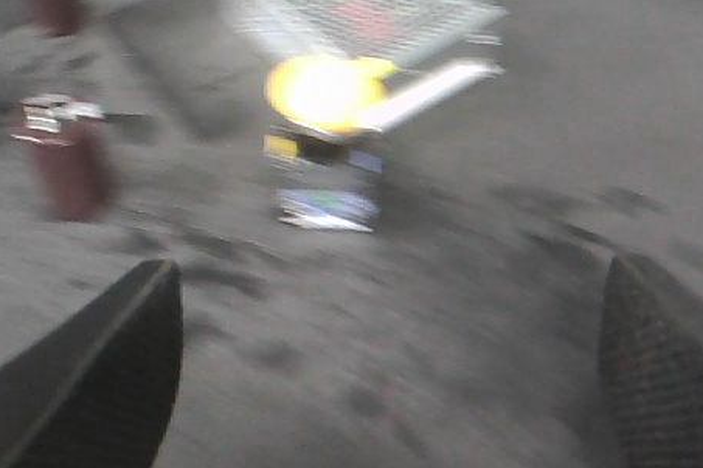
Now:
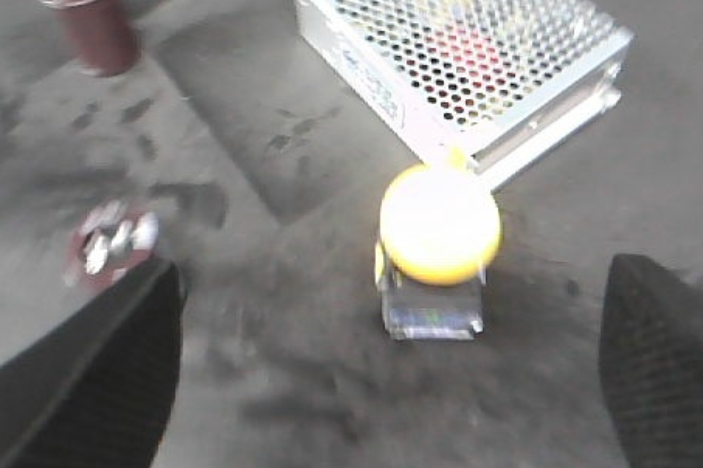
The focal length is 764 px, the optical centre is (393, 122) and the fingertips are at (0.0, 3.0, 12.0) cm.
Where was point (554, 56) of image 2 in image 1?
[442, 22]
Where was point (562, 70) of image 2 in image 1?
[448, 31]
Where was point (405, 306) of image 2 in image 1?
[302, 187]
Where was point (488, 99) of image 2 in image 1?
[382, 47]
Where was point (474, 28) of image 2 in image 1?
[372, 2]
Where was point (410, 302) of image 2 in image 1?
[306, 183]
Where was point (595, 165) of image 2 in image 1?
[475, 115]
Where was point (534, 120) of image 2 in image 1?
[425, 68]
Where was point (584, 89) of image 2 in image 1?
[467, 52]
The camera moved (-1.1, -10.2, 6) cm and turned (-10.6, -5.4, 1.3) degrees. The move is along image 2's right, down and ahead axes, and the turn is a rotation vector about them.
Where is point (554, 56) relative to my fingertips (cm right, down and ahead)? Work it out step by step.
In image 1: (442, 22)
Lens distortion: small
Corrected for the turn = (442, 22) rotated by (10.6, 5.4, -1.3) degrees = (515, -131)
Disparity in y = -131 - 56 = -187 px
Pixels from centre = -131 - 122 = -253 px
Depth = (focal length · move down - pixels from centre · move ahead) / disparity = (764 · (-10.2) - (-253) · 6) / (-187) = (-7792.8 - (-1518)) / (-187) = -6274.8 / (-187) = 33.6 cm
Right of the camera = (x - centre x) · depth / focal length = (554 - 393) · 33.6 / 764 = 7.1 cm
Down from the camera = (y - centre y) · depth / focal length = (56 - 122) · 33.6 / 764 = -2.9 cm
From the fingertips = (right, down, depth) - fingertips = (7.1, -2.9, 33.6) - (0.0, 3.0, 12.0) = (7.1, -5.9, 21.6) cm
Would the fingertips close on that exact spot? no
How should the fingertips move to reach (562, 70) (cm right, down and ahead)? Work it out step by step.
In image 1: (448, 31)
Lens distortion: small
Corrected for the turn = (448, 31) rotated by (10.6, 5.4, -1.3) degrees = (521, -122)
Disparity in y = -122 - 70 = -192 px
Pixels from centre = -122 - 122 = -244 px
Depth = (focal length · move down - pixels from centre · move ahead) / disparity = (764 · (-10.2) - (-244) · 6) / (-192) = (-7792.8 - (-1464)) / (-192) = -6328.8 / (-192) = 33.0 cm
Right of the camera = (x - centre x) · depth / focal length = (562 - 393) · 33.0 / 764 = 7.3 cm
Down from the camera = (y - centre y) · depth / focal length = (70 - 122) · 33.0 / 764 = -2.2 cm
From the fingertips = (right, down, depth) - fingertips = (7.3, -2.2, 33.0) - (0.0, 3.0, 12.0) = (7.3, -5.2, 21.0) cm
Would the fingertips close on that exact spot? no
